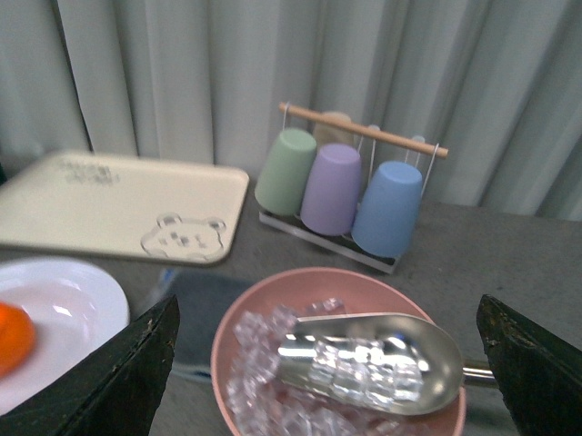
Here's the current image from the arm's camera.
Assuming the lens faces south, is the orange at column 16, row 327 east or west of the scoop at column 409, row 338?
east
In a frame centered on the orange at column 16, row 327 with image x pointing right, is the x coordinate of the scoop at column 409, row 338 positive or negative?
positive
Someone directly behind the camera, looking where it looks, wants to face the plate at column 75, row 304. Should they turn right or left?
left
